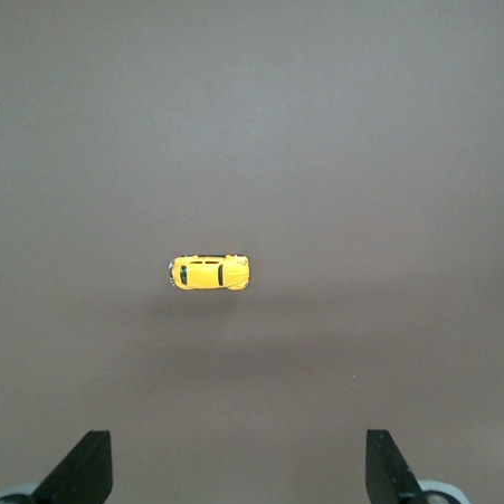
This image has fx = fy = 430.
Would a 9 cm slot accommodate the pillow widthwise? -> Pillow not found.
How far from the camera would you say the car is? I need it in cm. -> 58.3 cm.
